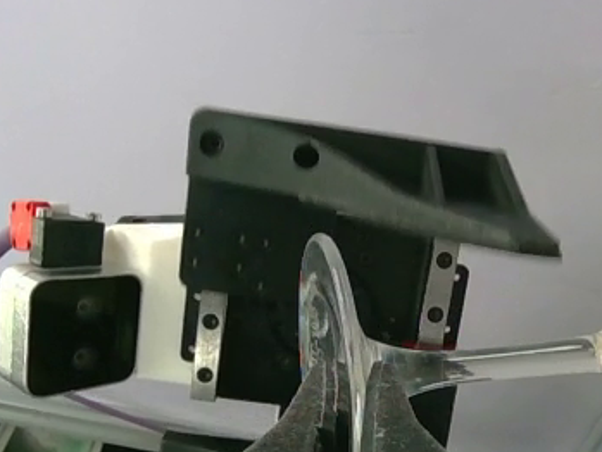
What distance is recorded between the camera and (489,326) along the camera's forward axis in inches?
28.24

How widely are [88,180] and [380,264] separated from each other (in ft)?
1.561

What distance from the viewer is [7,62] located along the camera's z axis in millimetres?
612

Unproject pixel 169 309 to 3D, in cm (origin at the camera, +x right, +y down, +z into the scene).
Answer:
(-4.7, 3.1, 25.3)

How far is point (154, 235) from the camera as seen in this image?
256 mm

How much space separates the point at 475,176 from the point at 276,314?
0.275ft

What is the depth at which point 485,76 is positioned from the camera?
599mm

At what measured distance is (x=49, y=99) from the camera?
2.045 ft

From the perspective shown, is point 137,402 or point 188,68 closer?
point 188,68

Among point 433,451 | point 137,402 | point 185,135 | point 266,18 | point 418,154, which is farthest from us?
point 137,402

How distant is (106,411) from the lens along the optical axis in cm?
73.5

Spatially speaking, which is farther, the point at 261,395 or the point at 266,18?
the point at 266,18

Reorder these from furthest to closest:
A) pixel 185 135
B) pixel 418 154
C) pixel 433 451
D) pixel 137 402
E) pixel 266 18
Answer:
1. pixel 137 402
2. pixel 185 135
3. pixel 266 18
4. pixel 418 154
5. pixel 433 451

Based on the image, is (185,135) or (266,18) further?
(185,135)

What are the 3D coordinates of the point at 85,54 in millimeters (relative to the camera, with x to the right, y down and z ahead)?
(-178, -142, 606)

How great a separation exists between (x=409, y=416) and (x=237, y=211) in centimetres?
13.5

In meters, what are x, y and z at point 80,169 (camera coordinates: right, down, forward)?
(-0.198, -0.049, 0.650)

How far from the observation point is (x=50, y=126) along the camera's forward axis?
0.634 metres

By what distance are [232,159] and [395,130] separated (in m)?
0.430

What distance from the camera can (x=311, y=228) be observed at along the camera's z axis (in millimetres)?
229

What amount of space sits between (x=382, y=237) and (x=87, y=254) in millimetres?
103

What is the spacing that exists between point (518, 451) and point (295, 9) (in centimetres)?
58.7

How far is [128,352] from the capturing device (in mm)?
254
